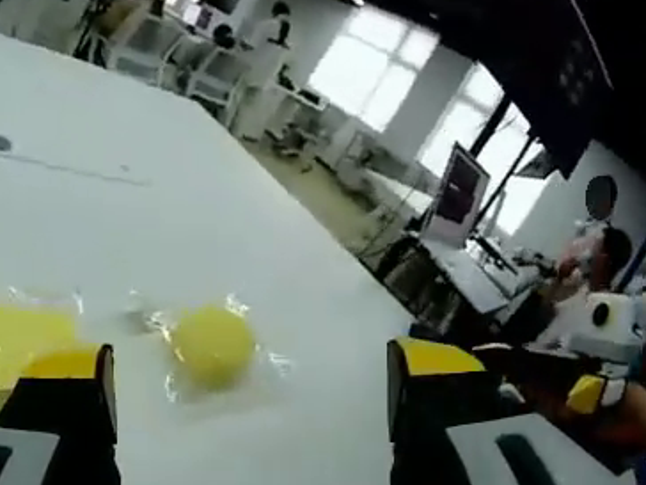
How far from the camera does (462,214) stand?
3.268 feet

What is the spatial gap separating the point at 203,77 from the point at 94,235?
2962 mm

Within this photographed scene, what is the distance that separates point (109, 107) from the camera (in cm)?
66.9

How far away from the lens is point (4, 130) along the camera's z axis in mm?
369

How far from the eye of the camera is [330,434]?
0.37 m

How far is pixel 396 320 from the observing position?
0.70m

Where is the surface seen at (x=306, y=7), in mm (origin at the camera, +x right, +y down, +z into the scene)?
(-159, -4028, 5627)

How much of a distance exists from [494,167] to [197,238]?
4583 mm

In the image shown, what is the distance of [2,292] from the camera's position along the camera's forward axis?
230 millimetres

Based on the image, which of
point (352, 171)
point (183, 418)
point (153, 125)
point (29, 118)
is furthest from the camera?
point (352, 171)

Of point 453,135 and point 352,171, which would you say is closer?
point 453,135

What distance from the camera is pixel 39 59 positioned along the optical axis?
61.8 cm

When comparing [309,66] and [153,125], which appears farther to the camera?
[309,66]

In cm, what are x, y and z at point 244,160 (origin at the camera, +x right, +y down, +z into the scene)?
(-20.3, -21.0, 93.9)

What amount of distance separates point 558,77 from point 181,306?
0.96m

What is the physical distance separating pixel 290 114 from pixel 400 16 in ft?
7.85

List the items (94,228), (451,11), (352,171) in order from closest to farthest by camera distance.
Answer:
(94,228), (451,11), (352,171)

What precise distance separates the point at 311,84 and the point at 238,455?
5863 millimetres

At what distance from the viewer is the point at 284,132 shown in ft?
15.37

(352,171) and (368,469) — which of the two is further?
(352,171)

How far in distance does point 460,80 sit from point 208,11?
338.2cm

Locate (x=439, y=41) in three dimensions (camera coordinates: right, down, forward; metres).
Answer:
(1.796, -2.747, 4.678)

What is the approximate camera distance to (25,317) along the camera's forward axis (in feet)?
0.65
